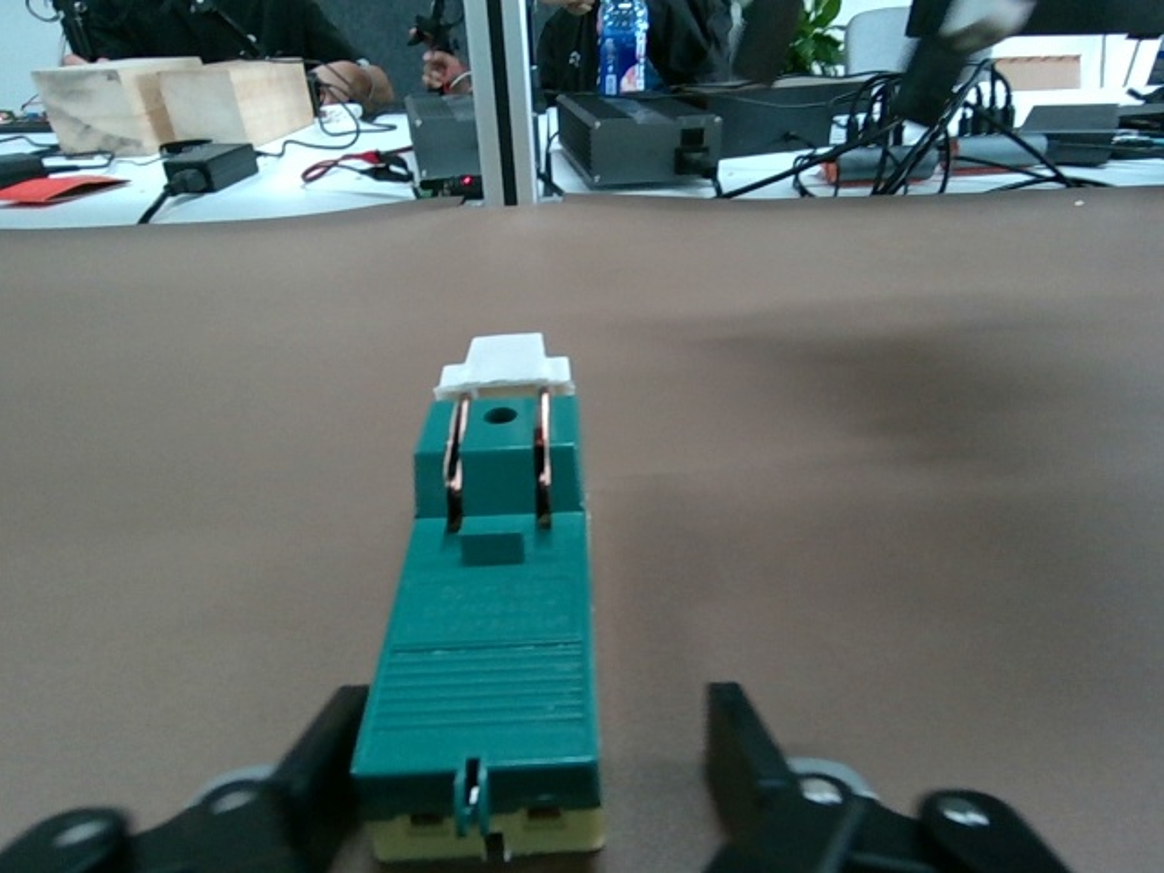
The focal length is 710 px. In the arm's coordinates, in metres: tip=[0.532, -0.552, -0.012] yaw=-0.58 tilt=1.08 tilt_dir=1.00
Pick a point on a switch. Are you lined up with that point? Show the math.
Switch: at (486, 635)
Spot straight below the gripper: (543, 710)
Error right in the image: about -0.008 m
Error up in the image: about -0.008 m, ignoring height (the point only appears above the landing spot because of the viewpoint)
Image right, in the arm's axes = (cos(yaw), sin(yaw)) = (cos(-0.58), sin(-0.58)) = (0.836, -0.548)
Image up, in the arm's axes = (-sin(yaw), cos(yaw)) = (0.548, 0.836)
Move = error right * image right + error up * image up = -0.008 * (0.836, -0.548) + (-0.008) * (0.548, 0.836) = (-0.011, -0.002) m
New position = tip + move = (0.532, -0.552) + (-0.011, -0.002) = (0.521, -0.554) m
Length of the move = sqrt((-0.011)^2 + (-0.002)^2) = 0.011 m
Lined up (within 0.02 m)? 0.011 < 0.02, so yes
